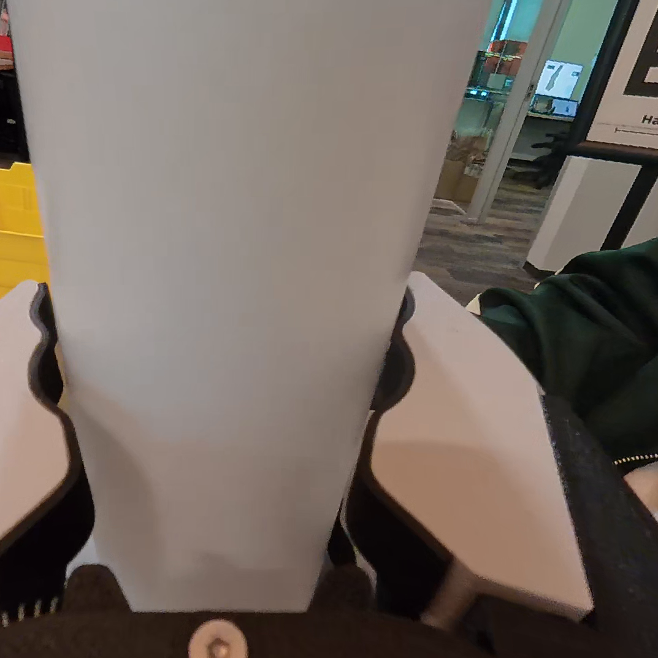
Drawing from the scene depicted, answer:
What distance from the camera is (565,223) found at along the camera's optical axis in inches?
120.93

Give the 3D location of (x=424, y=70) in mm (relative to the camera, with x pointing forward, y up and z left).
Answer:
(71, 36, -12)

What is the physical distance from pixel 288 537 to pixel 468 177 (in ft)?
15.79

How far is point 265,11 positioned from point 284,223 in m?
0.03

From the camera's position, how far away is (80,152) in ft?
0.22

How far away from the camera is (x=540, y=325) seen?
387 millimetres

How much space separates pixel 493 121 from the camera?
4667 millimetres

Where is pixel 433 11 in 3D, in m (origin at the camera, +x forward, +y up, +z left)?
(0.067, 0.041, -0.012)

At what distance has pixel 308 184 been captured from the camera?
0.07 meters

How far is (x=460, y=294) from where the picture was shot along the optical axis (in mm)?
2745

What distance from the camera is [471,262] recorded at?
3.27 meters

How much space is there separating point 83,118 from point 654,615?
0.09 m

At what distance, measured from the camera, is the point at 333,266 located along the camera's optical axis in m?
0.08

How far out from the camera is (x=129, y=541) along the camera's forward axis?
11.1cm

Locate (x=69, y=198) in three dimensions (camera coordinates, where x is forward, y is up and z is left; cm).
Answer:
(7.1, 2.1, 4.1)
